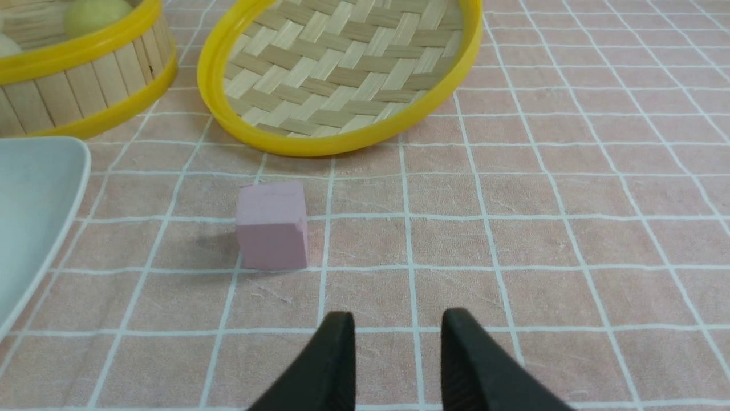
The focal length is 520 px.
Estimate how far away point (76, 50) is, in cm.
34.9
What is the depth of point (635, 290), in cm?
27.4
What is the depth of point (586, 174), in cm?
34.7
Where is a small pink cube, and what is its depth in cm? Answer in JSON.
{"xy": [272, 207], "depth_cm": 27.1}
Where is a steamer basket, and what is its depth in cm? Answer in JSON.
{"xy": [328, 72], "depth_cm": 42.1}
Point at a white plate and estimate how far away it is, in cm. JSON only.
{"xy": [44, 161], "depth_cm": 33.2}
